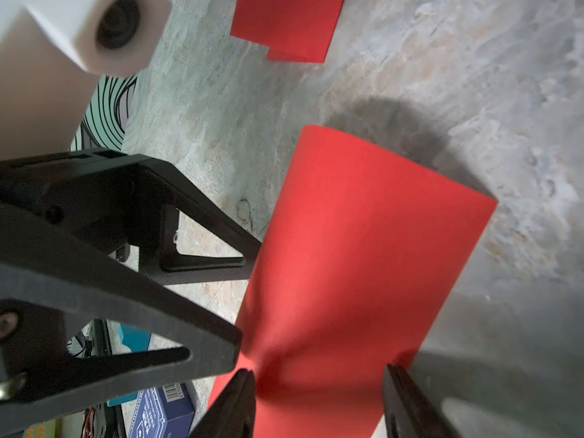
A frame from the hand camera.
1. If this photo were mirrored left to right, would the barcode at (174, 392) end up on the right half?
Yes
2. Looking through the wrist camera, on which side of the gripper would you find the barcode at (174, 392): right or left?
Left
